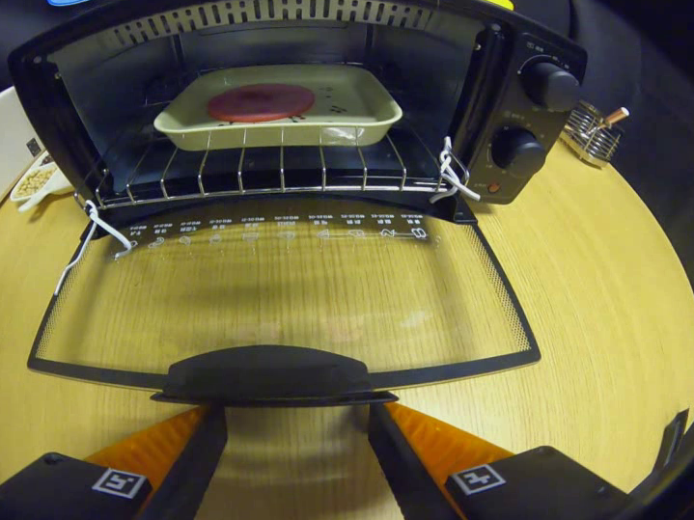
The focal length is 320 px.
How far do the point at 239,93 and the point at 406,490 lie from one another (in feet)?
0.91

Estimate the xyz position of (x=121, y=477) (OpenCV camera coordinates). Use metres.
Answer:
(-0.060, 0.070, 0.050)

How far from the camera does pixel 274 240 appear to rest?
0.20 metres

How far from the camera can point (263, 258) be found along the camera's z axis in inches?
7.73

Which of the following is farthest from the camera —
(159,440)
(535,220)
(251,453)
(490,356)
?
(535,220)

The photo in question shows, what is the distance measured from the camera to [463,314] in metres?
0.19

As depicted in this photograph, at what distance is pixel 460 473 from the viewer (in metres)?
0.07

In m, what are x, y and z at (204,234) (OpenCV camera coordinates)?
(-0.097, -0.021, 0.202)

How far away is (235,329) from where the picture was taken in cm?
16.5

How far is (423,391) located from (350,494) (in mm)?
77

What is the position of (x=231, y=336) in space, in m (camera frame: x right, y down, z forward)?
(-0.064, 0.048, 0.162)

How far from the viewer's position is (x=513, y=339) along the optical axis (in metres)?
0.18

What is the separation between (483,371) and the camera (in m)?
0.17

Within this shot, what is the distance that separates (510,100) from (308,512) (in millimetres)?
280

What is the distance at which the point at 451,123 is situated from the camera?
18.2 cm

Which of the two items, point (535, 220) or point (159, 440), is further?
point (535, 220)

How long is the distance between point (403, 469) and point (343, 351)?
87 millimetres

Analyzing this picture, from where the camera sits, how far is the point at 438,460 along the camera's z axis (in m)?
0.08

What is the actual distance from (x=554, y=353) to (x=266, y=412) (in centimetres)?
19.7

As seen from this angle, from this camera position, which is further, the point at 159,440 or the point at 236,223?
the point at 236,223

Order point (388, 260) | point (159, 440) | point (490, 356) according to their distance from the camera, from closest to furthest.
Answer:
point (159, 440) → point (490, 356) → point (388, 260)

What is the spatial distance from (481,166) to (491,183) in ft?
0.08

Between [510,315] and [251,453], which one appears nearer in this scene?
[251,453]
